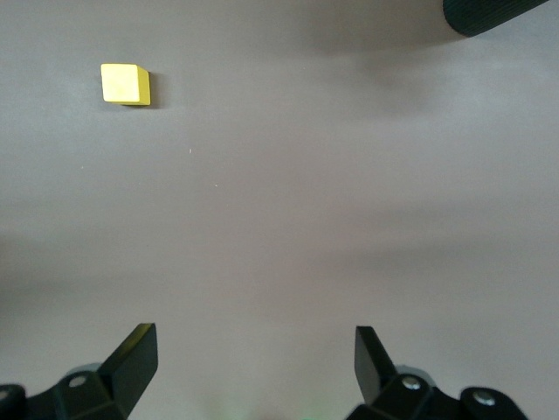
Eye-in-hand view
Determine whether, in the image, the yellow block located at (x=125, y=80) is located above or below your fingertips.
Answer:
Above
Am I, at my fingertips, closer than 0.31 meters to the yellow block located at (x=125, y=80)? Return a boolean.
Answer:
False
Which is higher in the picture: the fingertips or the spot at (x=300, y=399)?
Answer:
The fingertips
